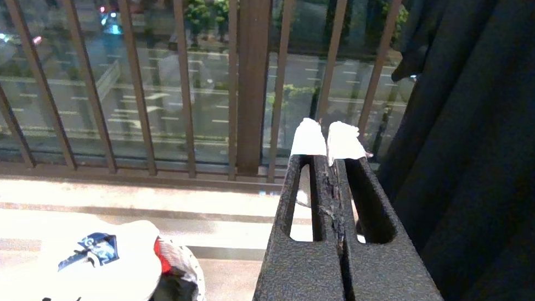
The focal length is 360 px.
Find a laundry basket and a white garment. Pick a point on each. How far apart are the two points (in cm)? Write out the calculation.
Laundry basket: at (192, 288), depth ≈ 79.9 cm
White garment: at (106, 272), depth ≈ 76.5 cm
Difference in the image plane ≈ 18.4 cm
Depth difference = 79.9 − 76.5 = 3.4 cm
Straight-line distance = √(difference in the image plane² + depth difference²) = √(18.4² + 3.4²) = 18.7 cm
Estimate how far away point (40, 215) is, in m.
1.230
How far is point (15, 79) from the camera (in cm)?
99.8
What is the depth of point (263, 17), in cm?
85.4
